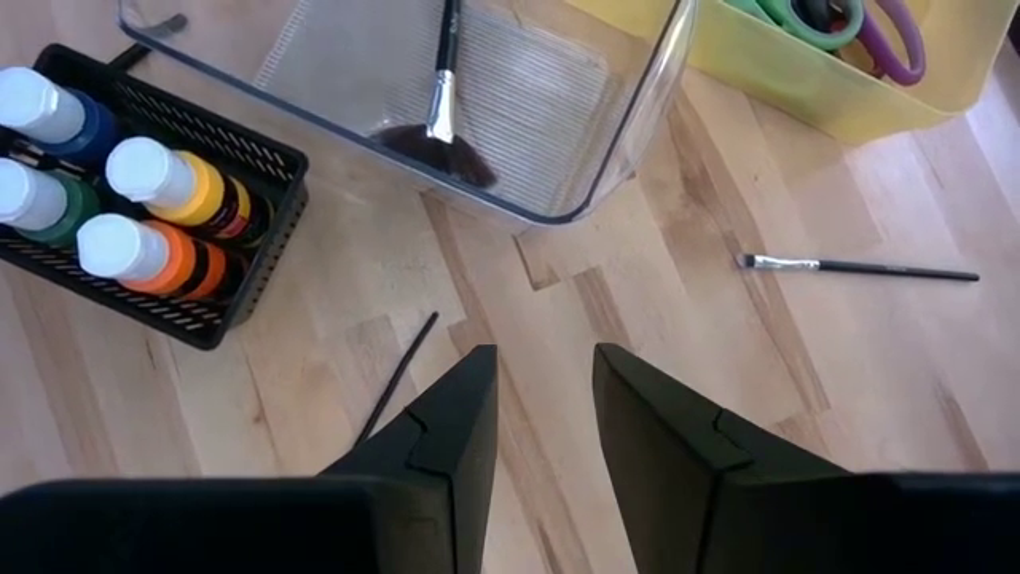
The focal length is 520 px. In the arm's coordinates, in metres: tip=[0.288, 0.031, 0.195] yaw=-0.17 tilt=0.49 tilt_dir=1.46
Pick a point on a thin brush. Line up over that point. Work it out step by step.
Thin brush: pixel (399, 370)
Where the gripper would land: (538, 359)
Offset right in the image ≈ -0.083 m
Offset up in the image ≈ -0.006 m
Image right, in the arm's axes = (cos(yaw), sin(yaw)) = (cos(-0.17), sin(-0.17)) = (0.986, -0.169)
Image up, in the arm's axes = (-sin(yaw), cos(yaw)) = (0.169, 0.986)
Move = offset right × image right + offset up × image up = -0.083 × (0.986, -0.169) + (-0.006) × (0.169, 0.986) = (-0.083, 0.008) m
Target = tip + move = (0.288, 0.031) + (-0.083, 0.008) = (0.205, 0.039) m
Distance to move = √((-0.083)² + 0.008²) = 0.083 m
Lined up to begin with (within 0.02 m)? 0.083 ≥ 0.02, so no
